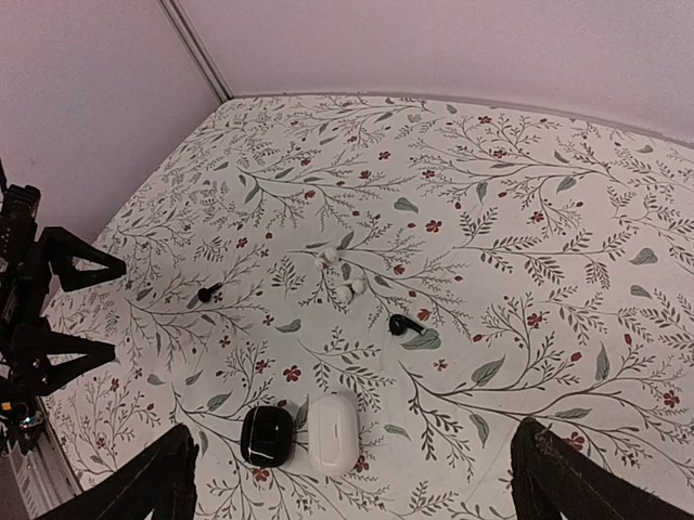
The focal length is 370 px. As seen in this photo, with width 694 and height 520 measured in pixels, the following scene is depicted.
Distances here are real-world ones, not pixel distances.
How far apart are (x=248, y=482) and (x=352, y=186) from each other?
342 mm

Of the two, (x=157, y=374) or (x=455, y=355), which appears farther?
(x=157, y=374)

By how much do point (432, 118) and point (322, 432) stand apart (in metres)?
0.417

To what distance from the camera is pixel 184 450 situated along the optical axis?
0.089 metres

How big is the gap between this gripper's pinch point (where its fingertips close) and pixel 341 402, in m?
0.188

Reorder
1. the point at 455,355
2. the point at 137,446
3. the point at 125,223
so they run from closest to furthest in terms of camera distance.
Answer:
the point at 455,355, the point at 137,446, the point at 125,223

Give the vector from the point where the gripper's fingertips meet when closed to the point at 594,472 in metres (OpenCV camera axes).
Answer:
(0.052, -0.006, -0.035)

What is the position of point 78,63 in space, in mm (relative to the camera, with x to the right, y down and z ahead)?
(-535, -387, 528)

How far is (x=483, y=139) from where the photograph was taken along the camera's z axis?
0.425 meters

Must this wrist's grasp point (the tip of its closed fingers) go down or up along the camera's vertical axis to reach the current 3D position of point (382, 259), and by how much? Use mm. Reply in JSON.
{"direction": "up", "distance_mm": 51}

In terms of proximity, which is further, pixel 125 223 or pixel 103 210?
pixel 103 210

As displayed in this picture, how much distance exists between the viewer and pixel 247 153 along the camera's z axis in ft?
1.924

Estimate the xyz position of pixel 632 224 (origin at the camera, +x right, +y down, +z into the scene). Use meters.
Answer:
(0.281, -0.033, 0.289)

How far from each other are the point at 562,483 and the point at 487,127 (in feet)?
1.484

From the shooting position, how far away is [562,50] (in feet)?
1.184

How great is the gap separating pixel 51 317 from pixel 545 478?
754 millimetres

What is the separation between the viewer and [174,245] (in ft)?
1.651

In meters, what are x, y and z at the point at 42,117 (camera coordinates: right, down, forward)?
(-0.588, -0.271, 0.507)

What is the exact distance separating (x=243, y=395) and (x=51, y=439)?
347 mm

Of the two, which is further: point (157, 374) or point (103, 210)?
point (103, 210)

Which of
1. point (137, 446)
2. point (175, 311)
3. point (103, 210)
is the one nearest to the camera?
point (137, 446)

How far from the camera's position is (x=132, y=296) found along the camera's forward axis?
0.469 meters

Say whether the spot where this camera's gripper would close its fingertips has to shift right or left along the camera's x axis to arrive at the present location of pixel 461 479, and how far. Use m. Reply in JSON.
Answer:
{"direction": "right", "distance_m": 0.081}

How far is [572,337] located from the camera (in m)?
0.257

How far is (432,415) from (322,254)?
200 mm

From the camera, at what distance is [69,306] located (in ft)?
1.721

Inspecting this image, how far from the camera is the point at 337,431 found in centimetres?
25.5
